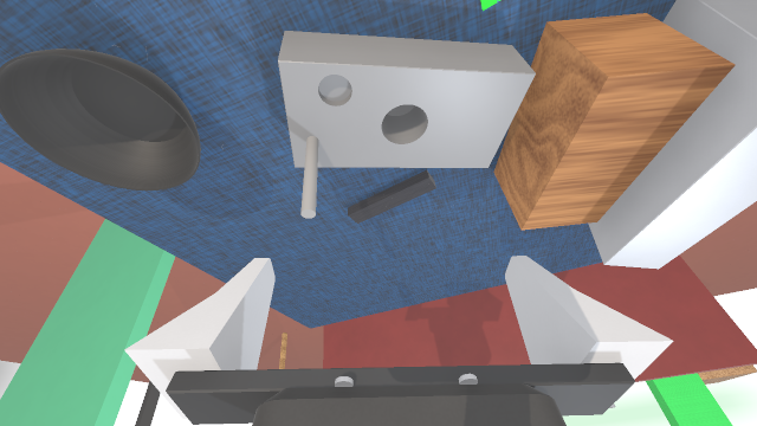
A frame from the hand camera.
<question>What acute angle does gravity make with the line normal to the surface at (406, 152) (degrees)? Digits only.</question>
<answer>0</answer>
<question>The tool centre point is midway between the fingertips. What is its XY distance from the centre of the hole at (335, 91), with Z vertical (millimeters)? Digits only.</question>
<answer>32</answer>
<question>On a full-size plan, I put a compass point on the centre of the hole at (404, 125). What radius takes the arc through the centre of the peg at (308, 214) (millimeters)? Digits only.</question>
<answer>64</answer>
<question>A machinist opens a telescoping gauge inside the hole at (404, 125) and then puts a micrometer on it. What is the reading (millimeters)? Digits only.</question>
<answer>32</answer>
